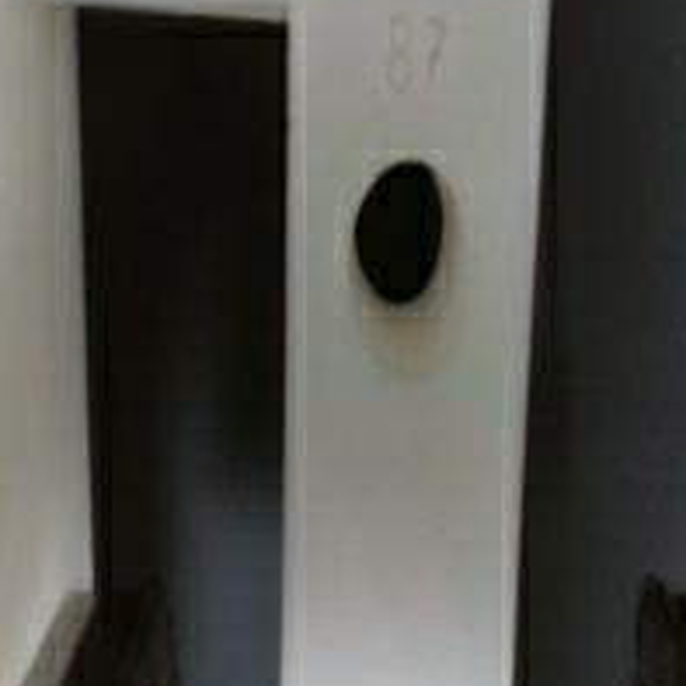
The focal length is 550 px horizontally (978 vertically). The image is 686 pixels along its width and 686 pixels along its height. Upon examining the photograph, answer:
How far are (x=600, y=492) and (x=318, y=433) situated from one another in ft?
0.19

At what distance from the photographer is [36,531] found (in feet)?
0.29

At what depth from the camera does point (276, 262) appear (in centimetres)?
9.6

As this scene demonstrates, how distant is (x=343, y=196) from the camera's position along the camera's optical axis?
0.214 feet

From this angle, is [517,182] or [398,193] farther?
[398,193]

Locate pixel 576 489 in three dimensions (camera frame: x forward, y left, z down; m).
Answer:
(0.098, -0.042, 0.015)

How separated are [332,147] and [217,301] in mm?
40

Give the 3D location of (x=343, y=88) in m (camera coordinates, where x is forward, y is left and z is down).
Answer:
(0.064, 0.000, -0.017)

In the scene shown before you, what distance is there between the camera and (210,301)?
9.8 centimetres

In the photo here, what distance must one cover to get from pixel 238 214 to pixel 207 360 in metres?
0.02

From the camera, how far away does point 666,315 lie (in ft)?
0.31

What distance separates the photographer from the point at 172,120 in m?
0.09

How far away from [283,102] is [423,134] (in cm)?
3.6

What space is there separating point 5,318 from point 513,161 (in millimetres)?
71

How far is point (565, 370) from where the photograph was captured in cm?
9.6

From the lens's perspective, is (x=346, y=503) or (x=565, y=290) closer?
(x=346, y=503)

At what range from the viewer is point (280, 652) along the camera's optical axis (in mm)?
105

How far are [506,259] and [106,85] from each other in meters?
0.07

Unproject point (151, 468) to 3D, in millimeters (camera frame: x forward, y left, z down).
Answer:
(102, 35, 13)

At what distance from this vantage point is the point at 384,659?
2.79 inches
